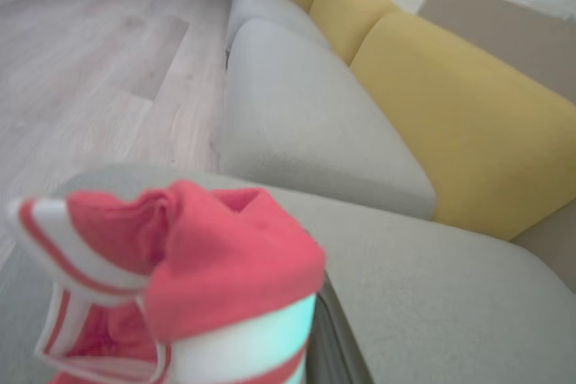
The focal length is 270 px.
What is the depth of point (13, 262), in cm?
25.5
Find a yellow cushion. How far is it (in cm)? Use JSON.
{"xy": [509, 147], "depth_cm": 66.7}
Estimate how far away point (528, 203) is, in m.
0.717
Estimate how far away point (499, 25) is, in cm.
109.3
